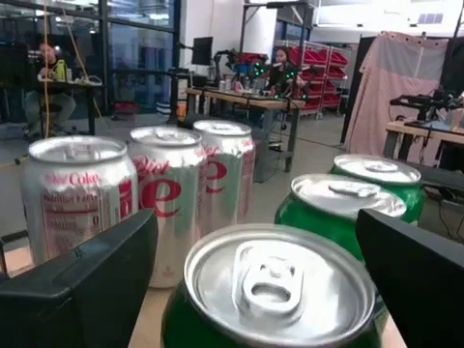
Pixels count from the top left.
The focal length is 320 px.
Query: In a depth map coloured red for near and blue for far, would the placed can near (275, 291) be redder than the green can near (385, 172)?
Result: Yes.
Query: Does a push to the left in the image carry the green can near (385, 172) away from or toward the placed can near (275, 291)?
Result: Toward.
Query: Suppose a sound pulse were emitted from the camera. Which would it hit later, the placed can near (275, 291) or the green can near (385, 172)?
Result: The green can.
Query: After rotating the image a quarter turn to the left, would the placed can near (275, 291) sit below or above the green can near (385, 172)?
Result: Below.
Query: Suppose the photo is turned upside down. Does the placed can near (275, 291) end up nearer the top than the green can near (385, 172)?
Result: Yes.
